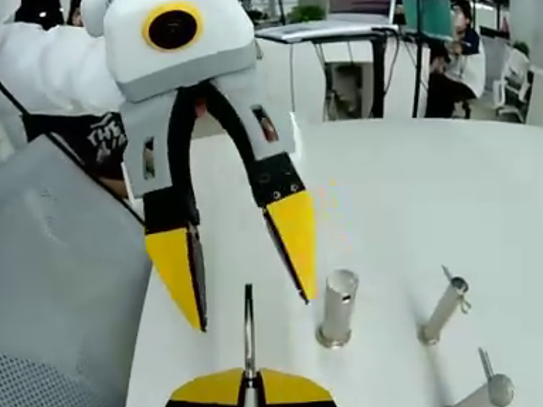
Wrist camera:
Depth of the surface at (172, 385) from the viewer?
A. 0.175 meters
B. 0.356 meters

A. 0.175 meters

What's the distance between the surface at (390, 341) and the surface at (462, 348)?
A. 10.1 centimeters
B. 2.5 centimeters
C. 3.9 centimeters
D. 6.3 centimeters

D. 6.3 centimeters

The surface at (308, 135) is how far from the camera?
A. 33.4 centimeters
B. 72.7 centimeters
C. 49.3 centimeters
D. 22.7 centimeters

C. 49.3 centimeters

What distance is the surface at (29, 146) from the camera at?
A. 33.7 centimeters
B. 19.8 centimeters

B. 19.8 centimeters

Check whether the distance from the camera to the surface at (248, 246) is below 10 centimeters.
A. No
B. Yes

A. No

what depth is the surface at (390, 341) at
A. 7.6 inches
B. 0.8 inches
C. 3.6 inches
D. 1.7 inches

A. 7.6 inches

